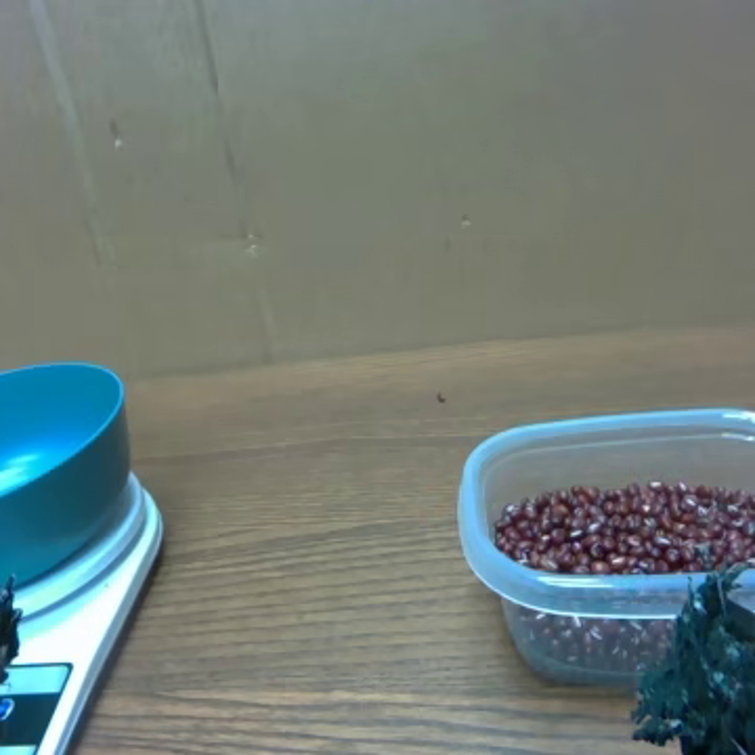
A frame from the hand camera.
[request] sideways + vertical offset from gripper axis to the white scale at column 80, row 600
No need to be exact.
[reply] Left by 14 centimetres, then down by 18 centimetres
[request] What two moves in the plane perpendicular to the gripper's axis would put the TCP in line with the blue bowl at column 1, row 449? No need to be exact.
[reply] Left by 23 centimetres, then down by 16 centimetres
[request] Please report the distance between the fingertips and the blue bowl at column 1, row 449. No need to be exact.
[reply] Roughly 41 centimetres
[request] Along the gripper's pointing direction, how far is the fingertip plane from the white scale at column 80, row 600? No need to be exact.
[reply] Roughly 20 centimetres
